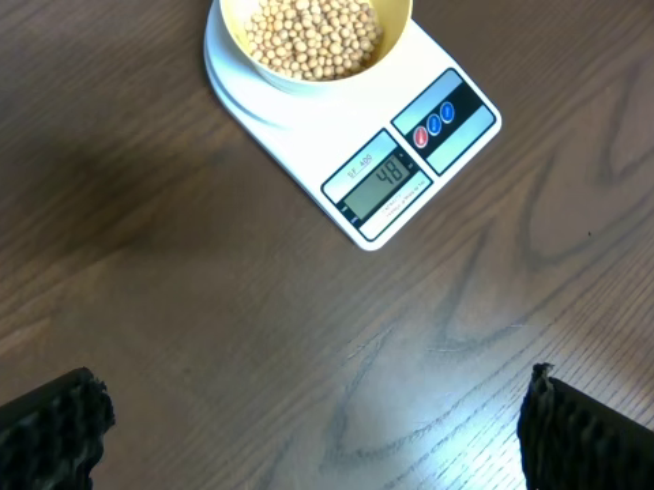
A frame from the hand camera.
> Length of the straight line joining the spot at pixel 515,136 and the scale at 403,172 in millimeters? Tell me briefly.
Just about 106 millimetres.
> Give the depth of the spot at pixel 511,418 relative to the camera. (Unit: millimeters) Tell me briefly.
It's roughly 330 millimetres from the lens.
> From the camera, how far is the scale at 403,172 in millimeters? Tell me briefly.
Roughly 331 millimetres from the viewpoint.
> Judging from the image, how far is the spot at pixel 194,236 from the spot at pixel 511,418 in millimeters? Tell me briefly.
Just about 273 millimetres.
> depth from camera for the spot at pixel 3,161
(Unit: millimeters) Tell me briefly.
It's 328 millimetres away.
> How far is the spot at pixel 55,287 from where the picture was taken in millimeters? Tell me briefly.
318 millimetres from the camera.
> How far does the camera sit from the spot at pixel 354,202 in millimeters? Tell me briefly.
324 millimetres from the camera.
